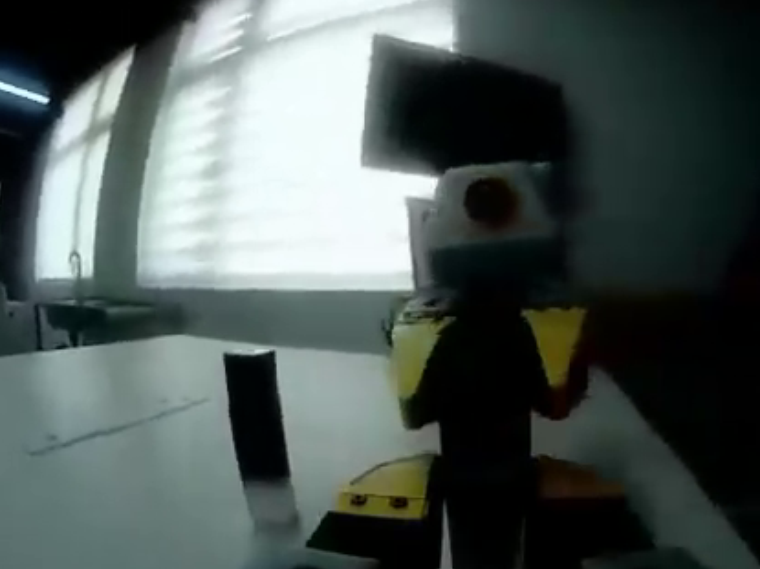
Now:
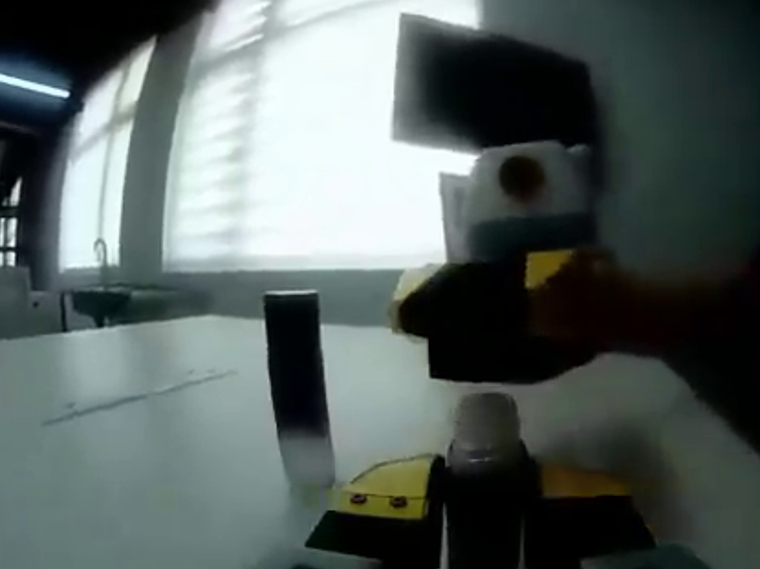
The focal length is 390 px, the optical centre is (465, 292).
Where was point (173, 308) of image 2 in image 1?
[147, 325]
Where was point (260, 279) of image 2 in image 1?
[232, 297]
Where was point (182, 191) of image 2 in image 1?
[158, 204]
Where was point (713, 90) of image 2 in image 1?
[687, 112]
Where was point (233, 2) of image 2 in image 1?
[214, 13]
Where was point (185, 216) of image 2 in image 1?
[161, 230]
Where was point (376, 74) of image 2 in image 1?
[350, 92]
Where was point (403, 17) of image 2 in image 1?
[377, 38]
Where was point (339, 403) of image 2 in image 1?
[304, 438]
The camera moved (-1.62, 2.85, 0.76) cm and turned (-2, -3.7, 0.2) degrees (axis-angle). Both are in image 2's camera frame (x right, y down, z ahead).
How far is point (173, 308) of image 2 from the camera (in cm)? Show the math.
In image 1: (147, 325)
Lens distortion: too large to triangulate
Depth by eye ≈ 152.8 cm
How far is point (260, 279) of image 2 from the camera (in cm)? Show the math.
In image 1: (232, 297)
Lens distortion: too large to triangulate
Depth by eye ≈ 154.5 cm
